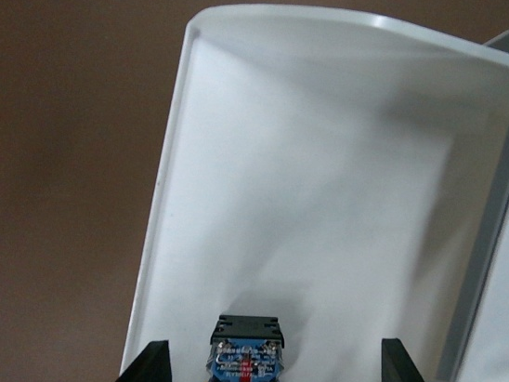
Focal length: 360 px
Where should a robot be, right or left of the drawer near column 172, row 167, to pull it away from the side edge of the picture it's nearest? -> Right.
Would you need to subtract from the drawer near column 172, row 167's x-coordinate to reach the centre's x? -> No.
